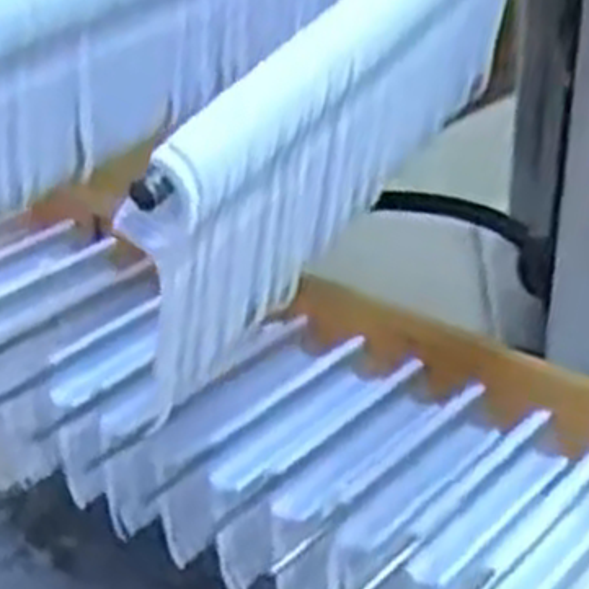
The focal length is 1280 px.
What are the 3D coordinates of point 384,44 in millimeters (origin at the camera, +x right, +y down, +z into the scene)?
(23, -64, 328)

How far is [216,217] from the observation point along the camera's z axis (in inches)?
10.72

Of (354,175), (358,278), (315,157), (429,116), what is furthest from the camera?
(358,278)

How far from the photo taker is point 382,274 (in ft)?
2.357

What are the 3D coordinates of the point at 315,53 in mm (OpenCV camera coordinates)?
(5, -55, 296)

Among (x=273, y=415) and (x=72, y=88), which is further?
(x=273, y=415)

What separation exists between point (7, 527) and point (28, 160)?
26.7 centimetres

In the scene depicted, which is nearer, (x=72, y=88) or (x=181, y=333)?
(x=181, y=333)

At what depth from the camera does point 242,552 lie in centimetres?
49.5

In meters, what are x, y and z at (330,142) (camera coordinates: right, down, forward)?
(0.009, -0.038, 0.321)

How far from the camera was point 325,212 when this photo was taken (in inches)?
13.32

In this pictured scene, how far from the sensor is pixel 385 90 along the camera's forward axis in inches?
13.64

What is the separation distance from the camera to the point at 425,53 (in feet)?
1.211

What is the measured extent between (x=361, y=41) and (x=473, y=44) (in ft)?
0.362

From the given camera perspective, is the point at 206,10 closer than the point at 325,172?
No

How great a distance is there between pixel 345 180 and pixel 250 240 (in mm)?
56

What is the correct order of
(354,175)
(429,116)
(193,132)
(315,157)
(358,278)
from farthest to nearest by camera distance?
(358,278)
(429,116)
(354,175)
(315,157)
(193,132)

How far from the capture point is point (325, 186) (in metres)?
0.330

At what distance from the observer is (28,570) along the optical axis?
562mm

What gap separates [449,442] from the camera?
483 mm

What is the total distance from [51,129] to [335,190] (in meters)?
0.092

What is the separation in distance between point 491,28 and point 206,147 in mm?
191

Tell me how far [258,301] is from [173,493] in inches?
7.76
